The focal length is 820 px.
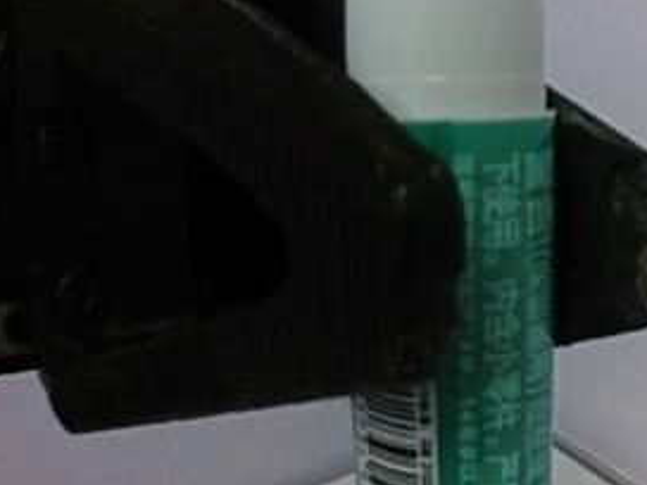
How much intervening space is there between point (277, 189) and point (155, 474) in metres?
0.648

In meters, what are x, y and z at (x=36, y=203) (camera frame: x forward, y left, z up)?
(0.105, 0.038, 0.005)

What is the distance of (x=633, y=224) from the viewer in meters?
0.074

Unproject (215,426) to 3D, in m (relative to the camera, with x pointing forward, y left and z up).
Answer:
(0.685, 0.094, -0.156)

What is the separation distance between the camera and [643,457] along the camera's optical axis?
0.788 metres

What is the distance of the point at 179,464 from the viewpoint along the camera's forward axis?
0.681 m

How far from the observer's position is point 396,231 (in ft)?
0.204

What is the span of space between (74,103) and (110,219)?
1.6cm

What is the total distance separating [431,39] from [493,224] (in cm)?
1.7

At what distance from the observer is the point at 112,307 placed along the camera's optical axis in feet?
0.360

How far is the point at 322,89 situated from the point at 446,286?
2.1 cm

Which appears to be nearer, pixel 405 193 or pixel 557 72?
pixel 405 193

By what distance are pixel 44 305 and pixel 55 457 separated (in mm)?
570

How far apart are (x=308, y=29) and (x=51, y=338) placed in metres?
0.061

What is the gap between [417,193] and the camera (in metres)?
0.061

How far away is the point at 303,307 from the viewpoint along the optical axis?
74 mm

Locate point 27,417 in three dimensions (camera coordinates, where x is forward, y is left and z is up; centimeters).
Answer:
(60.0, 23.0, -13.6)

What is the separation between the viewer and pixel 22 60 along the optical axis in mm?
103

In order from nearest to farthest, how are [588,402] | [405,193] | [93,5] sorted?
[405,193] → [93,5] → [588,402]

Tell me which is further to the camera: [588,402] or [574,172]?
[588,402]

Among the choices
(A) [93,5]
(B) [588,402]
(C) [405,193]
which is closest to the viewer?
(C) [405,193]

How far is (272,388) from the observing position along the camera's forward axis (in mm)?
82

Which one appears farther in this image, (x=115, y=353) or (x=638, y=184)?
(x=115, y=353)
